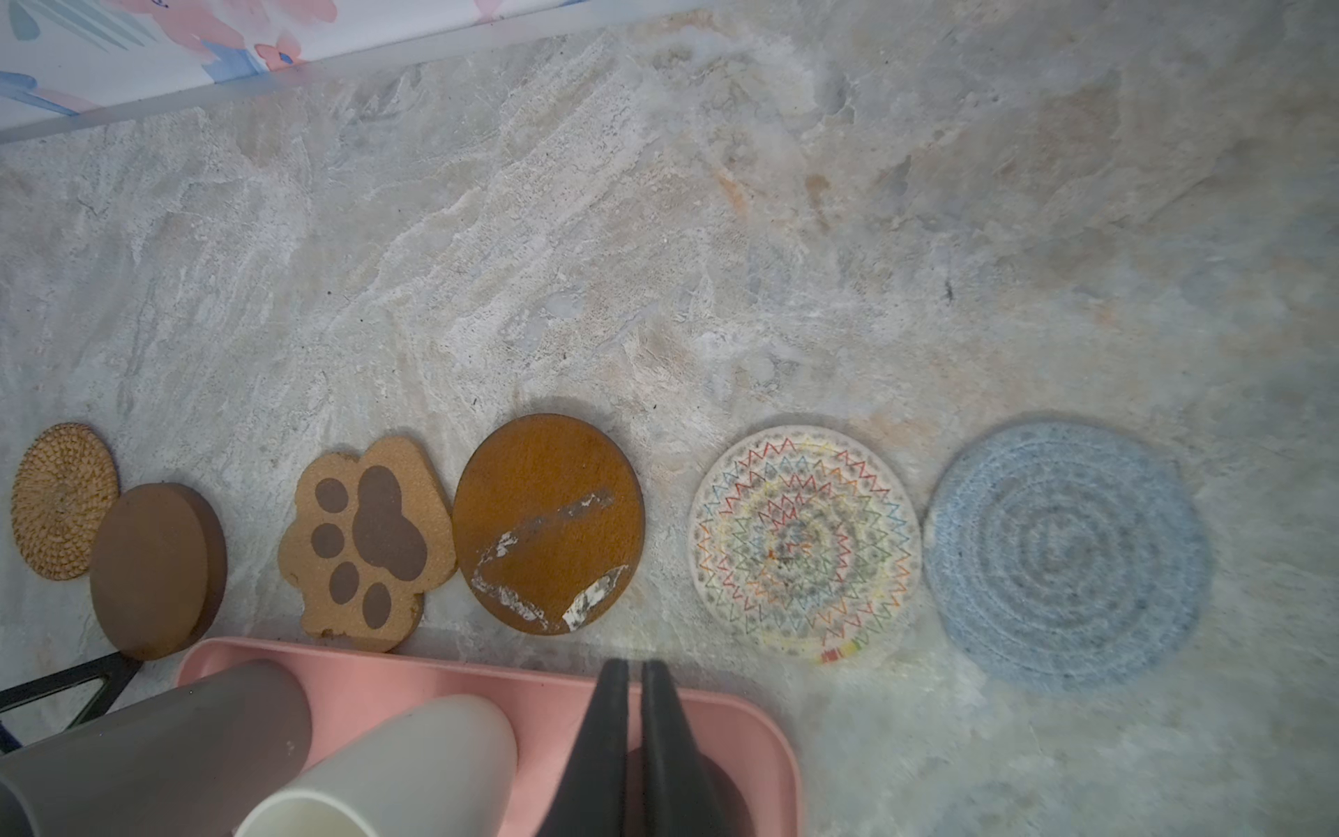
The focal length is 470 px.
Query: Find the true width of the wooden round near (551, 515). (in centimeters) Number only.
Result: 11.0
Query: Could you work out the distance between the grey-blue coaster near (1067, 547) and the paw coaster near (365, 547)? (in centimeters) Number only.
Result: 36.6
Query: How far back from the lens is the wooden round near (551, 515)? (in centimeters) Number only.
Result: 25.7
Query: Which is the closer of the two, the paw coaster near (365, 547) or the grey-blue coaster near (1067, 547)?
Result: grey-blue coaster
